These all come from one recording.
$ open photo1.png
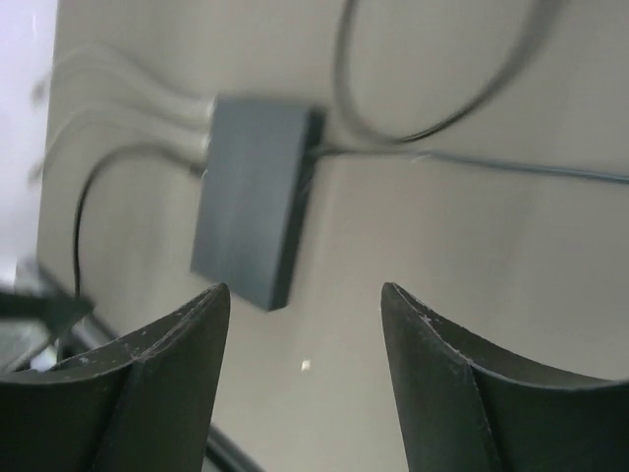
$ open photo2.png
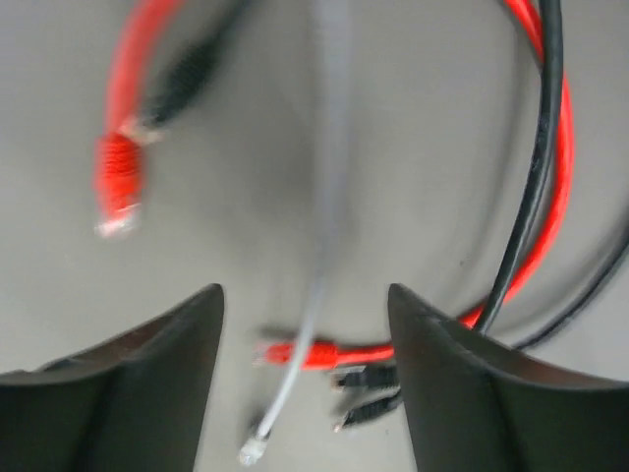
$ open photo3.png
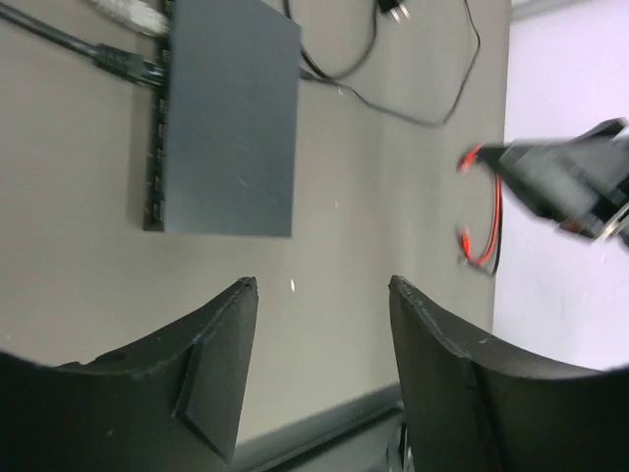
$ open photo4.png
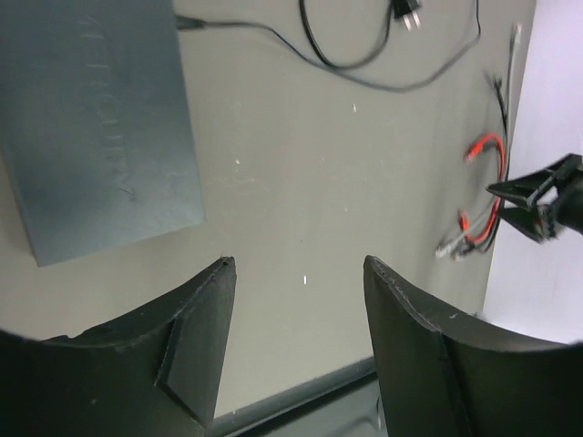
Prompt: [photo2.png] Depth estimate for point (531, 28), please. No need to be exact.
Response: 13 centimetres

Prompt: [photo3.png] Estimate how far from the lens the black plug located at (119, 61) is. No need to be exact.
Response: 20 centimetres

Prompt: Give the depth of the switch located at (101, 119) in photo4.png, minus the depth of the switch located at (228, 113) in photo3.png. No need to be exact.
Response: -4 centimetres

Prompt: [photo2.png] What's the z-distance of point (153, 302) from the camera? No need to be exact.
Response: 19 centimetres

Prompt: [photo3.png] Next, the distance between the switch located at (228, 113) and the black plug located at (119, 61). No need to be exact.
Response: 6 centimetres

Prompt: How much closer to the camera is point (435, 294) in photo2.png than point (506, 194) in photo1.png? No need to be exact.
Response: 4 centimetres

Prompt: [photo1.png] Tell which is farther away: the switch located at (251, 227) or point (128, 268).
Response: point (128, 268)

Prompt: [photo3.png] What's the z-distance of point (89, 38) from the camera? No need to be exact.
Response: 20 centimetres

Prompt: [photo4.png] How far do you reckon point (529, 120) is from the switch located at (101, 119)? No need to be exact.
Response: 81 centimetres

